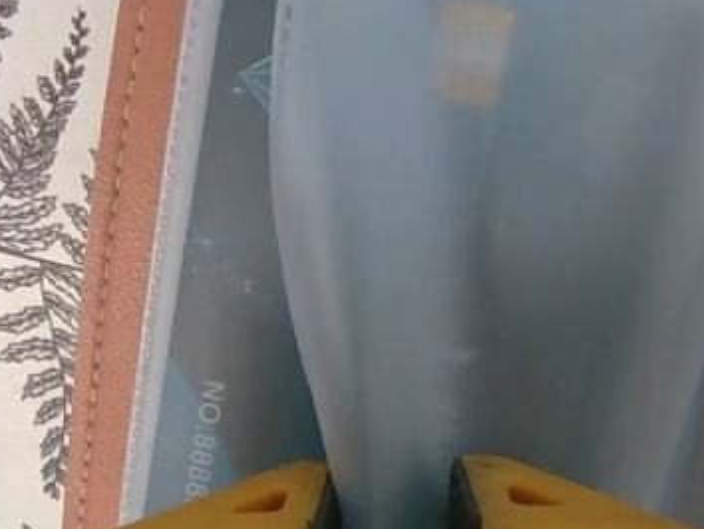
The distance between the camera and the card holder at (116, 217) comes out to 4.1 in.
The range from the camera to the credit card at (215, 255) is 3.8 in.
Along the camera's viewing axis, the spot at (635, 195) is 3.4 in out.
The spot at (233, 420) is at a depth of 3.9 in.
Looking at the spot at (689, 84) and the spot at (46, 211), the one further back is the spot at (46, 211).
